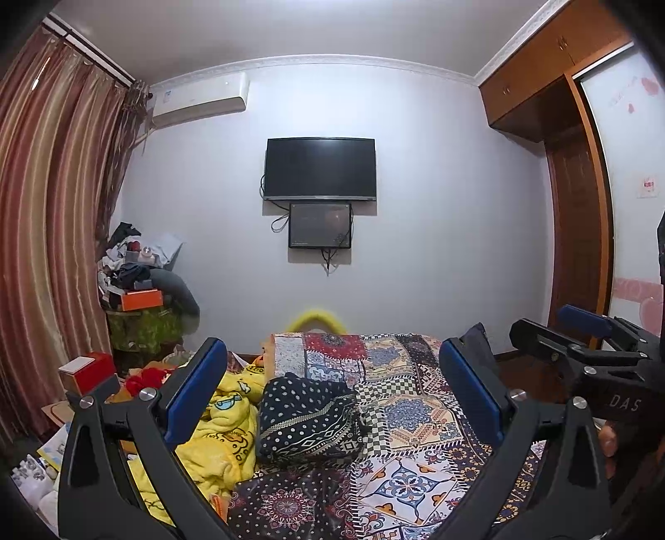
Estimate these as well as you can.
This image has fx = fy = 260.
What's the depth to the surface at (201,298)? Approximately 1.601 m.
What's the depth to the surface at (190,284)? Approximately 1.585 m.
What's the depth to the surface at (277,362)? Approximately 0.782 m.
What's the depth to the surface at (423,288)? Approximately 1.733 m.
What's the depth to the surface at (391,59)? Approximately 1.592 m.
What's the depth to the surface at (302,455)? Approximately 0.396 m.
